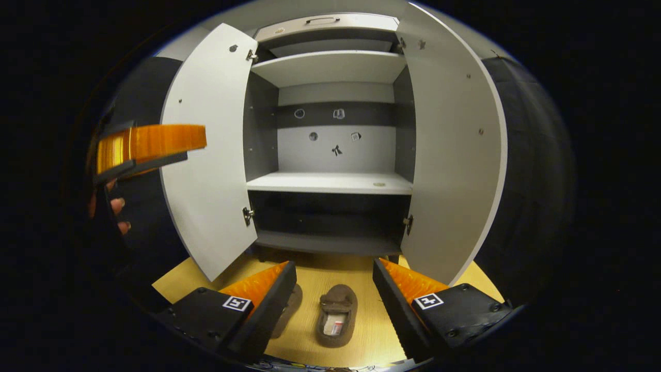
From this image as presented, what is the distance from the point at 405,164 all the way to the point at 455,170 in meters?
0.319

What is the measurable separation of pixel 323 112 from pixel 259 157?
0.331 metres

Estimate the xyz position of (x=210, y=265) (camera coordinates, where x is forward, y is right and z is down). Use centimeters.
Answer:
(26.8, -28.7, 20.3)

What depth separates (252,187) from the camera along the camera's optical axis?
439 millimetres

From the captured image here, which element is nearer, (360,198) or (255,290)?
(255,290)

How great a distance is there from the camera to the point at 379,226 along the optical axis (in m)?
0.574

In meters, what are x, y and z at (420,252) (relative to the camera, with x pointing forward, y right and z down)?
(0.307, 0.198, 0.160)

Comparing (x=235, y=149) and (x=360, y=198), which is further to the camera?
(x=360, y=198)

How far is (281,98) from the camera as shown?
0.608 metres

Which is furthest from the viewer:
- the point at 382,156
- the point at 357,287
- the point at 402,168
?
the point at 382,156

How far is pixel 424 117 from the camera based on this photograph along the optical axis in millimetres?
292

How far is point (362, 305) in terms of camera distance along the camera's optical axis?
340 mm

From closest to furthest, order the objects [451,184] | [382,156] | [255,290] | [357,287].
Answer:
[255,290], [451,184], [357,287], [382,156]

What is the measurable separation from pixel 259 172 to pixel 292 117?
311mm

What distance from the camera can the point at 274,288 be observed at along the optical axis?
0.094m

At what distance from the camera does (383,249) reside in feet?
1.415

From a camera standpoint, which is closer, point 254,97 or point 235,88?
point 235,88

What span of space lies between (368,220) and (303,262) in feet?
1.011

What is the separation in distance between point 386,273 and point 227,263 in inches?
16.18

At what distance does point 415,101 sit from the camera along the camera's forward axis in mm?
321

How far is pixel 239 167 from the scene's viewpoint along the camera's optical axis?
0.407 metres

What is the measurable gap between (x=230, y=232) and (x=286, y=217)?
0.988ft

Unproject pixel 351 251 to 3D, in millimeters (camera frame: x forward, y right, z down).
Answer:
(434, 55, 198)
